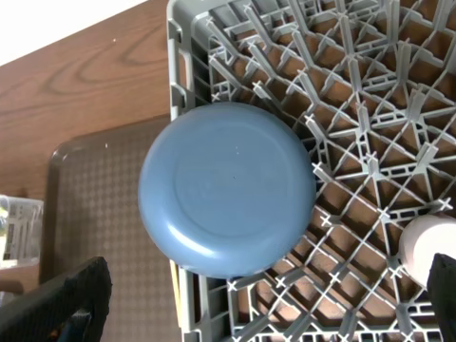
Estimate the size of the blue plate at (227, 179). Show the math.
Physical size ≈ 18.2 cm
Edges: (163, 253), (288, 128)
Size in the image = √((288 − 163)² + (253 − 128)²) = 177 px
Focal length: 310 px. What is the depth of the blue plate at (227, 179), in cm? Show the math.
Distance from the camera = focal length × physical size / size in the image = 310 × 18.2 / 177 = 31.9 cm
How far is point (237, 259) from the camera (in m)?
0.297
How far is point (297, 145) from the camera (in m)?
0.338
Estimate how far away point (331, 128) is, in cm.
39.2
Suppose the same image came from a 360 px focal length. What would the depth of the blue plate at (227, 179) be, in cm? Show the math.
Distance from the camera = focal length × physical size / size in the image = 360 × 18.2 / 177 = 37.0 cm
